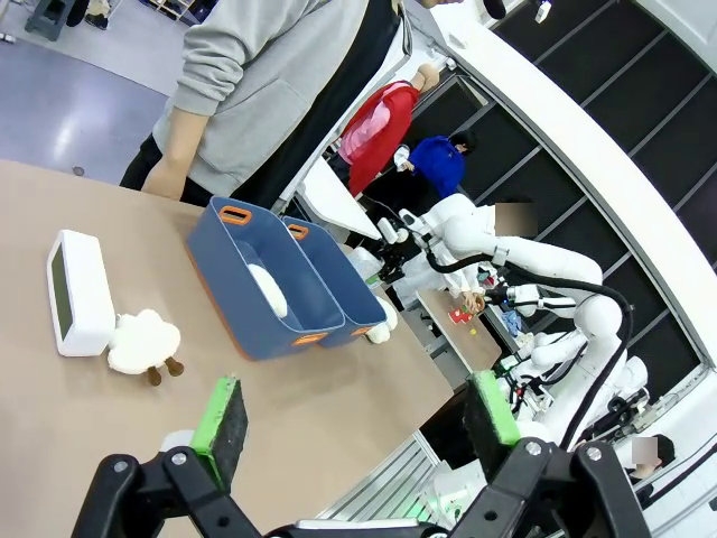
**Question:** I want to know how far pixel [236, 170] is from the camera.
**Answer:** 0.84m

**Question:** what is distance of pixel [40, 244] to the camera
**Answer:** 0.40m

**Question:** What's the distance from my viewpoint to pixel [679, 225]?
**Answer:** 3.11m

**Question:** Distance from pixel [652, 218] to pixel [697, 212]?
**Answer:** 0.53m

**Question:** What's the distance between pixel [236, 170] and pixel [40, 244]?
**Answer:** 0.50m

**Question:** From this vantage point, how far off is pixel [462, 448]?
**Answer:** 2.16m

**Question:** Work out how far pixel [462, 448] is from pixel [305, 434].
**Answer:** 1.90m

